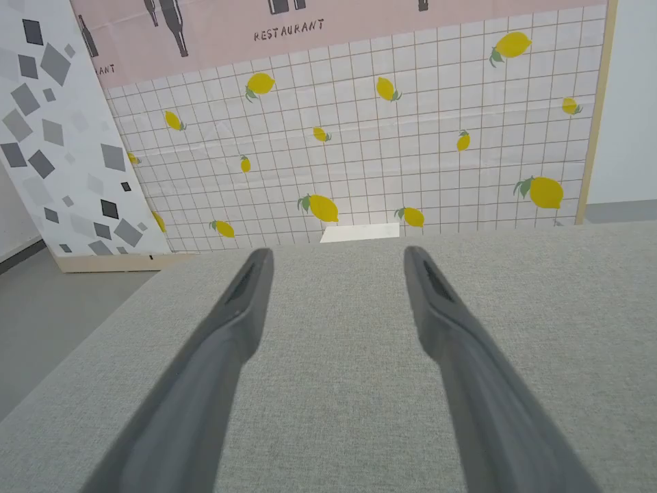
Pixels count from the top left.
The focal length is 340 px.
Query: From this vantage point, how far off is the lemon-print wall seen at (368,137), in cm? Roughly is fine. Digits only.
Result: 89
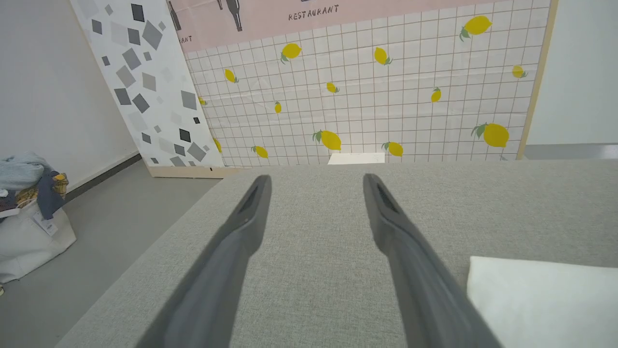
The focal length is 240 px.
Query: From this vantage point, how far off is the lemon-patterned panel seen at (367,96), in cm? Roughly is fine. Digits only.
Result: 89
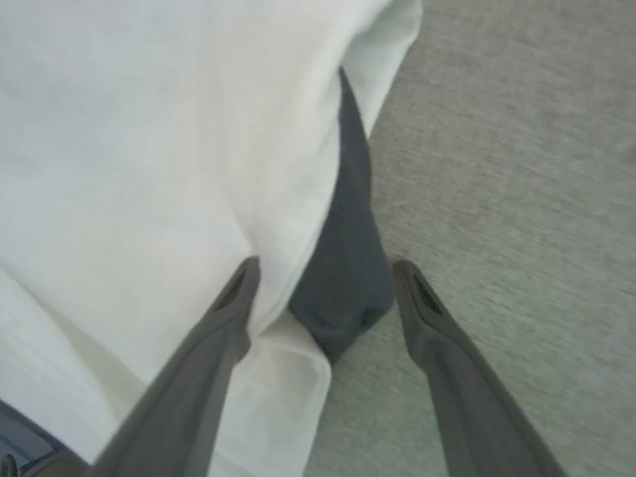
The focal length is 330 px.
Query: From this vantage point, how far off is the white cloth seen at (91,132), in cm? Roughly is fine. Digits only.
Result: 12
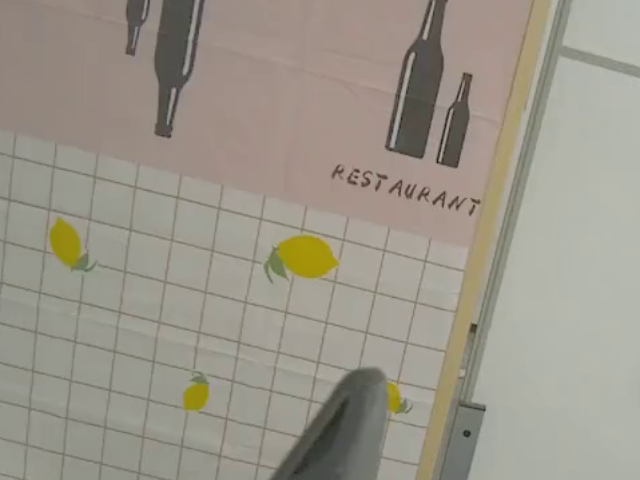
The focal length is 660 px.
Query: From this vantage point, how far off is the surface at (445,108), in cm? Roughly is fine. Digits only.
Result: 78
